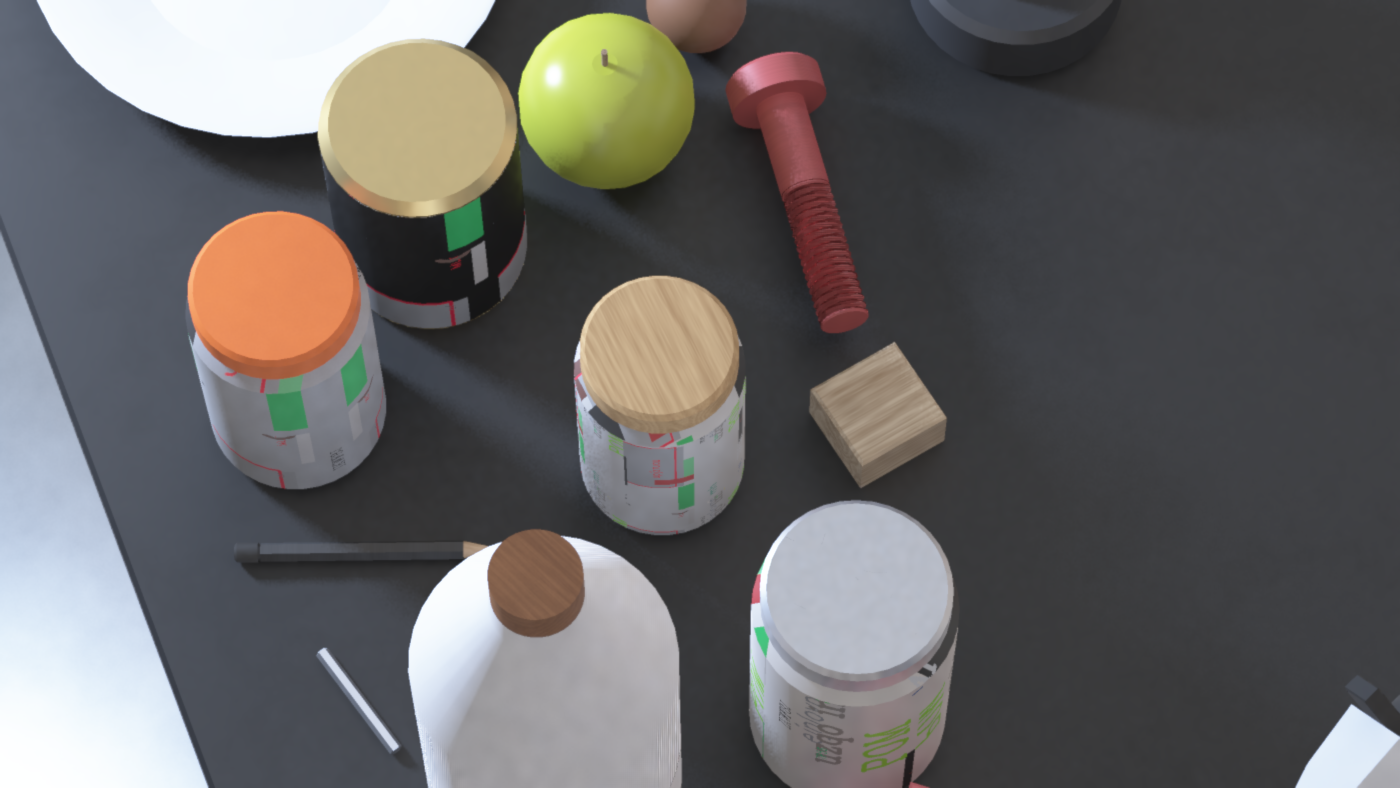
Looking at this photo, what's the depth of the pencil at (354, 551), in m?
The camera is 1.77 m from the pencil at (354, 551).
what is distance of point (882, 695) to the camera
Give it in m.
1.63 m.
Tell me how far into the scene the jar at (660, 405) sits, measured from the camera. Give it in m.
Maybe 1.68 m.
How much distance separates the camera from the bolt at (801, 177), in m?
Approximately 1.81 m.
what is distance of point (239, 286) to the camera
Give it in m.
Estimated at 1.69 m.
